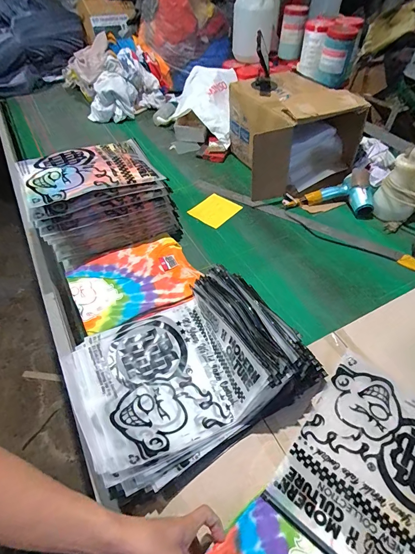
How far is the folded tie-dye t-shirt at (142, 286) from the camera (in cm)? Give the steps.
Endpoints: (78, 312), (200, 272)
True size ~ 30.0 cm
Apparent size = sqrt((200 - 78)**2 + (312 - 272)**2) = 128 px
Focal length ~ 320 px
Distance from the camera = focal length * true size / apparent size = 320 * 30.0 / 128 = 75.0 cm
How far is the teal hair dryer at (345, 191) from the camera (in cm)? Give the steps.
Endpoints: (282, 202), (373, 202)
True size ~ 26.8 cm
Apparent size = 373 - 282 = 91 px
Distance from the camera = focal length * true size / apparent size = 320 * 26.8 / 91 = 94.2 cm
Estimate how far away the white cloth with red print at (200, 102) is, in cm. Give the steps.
Endpoints: (153, 117), (229, 117)
True size ~ 28.8 cm
Apparent size = 229 - 153 = 76 px
Distance from the camera = focal length * true size / apparent size = 320 * 28.8 / 76 = 121.3 cm
